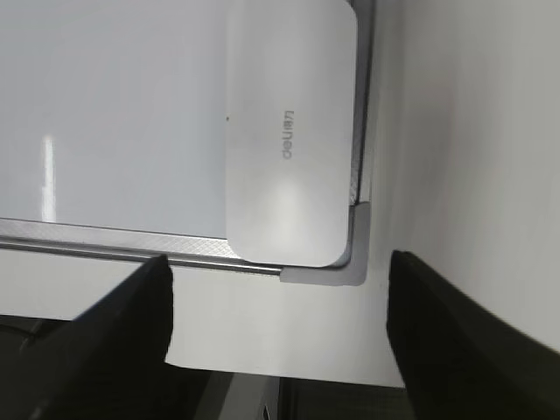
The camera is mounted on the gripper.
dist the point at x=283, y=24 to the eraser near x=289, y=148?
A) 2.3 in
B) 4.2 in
A

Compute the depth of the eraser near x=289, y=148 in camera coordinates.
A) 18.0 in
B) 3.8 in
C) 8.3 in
C

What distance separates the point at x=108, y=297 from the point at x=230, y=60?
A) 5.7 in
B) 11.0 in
A

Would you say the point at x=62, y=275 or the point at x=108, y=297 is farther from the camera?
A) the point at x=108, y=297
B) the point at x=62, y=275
B

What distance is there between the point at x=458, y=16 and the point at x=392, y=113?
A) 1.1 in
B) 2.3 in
B

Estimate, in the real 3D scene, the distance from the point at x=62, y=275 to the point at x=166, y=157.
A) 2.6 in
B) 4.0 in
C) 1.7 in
B

